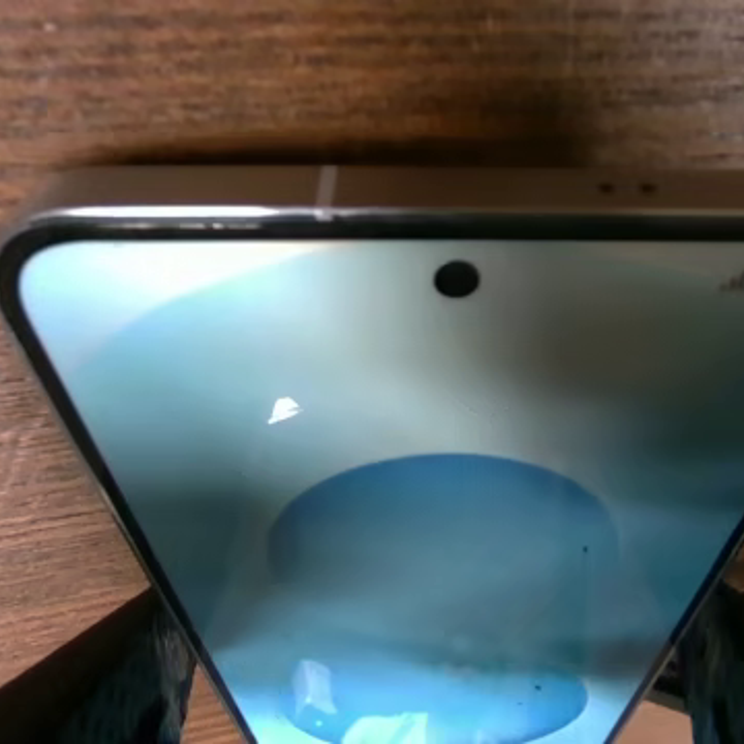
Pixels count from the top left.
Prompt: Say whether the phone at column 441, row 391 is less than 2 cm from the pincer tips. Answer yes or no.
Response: no

